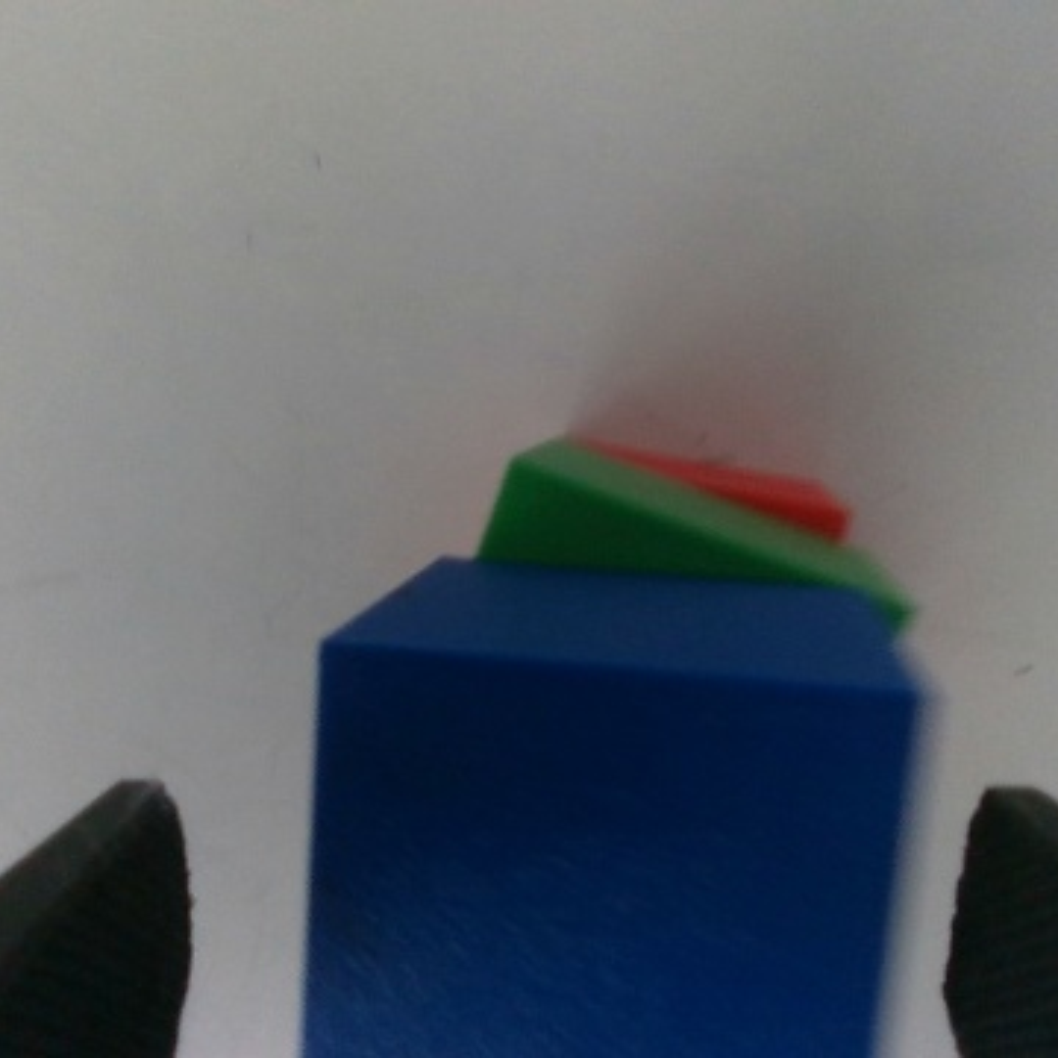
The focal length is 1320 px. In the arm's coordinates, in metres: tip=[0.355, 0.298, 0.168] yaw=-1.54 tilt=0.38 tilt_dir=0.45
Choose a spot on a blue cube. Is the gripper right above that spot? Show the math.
Blue cube: pixel (612, 824)
Where the gripper would land: (576, 849)
Error right in the picture ~ 0.004 m
Error up in the picture ~ 0.003 m
Picture right, in the arm's axes = (cos(yaw), sin(yaw)) = (cos(-1.54), sin(-1.54)) = (0.031, -1.000)
Picture up, in the arm's axes = (-sin(yaw), cos(yaw)) = (1.000, 0.031)
Move = error right * picture right + error up * picture up = 0.004 * (0.031, -1.000) + 0.003 * (1.000, 0.031) = (0.003, -0.004) m
Target = tip + move = (0.355, 0.298) + (0.003, -0.004) = (0.358, 0.294) m
Distance to move = sqrt(0.003**2 + (-0.004)**2) = 0.005 m
Lined up (within 0.02 m)? 0.005 < 0.02, so yes
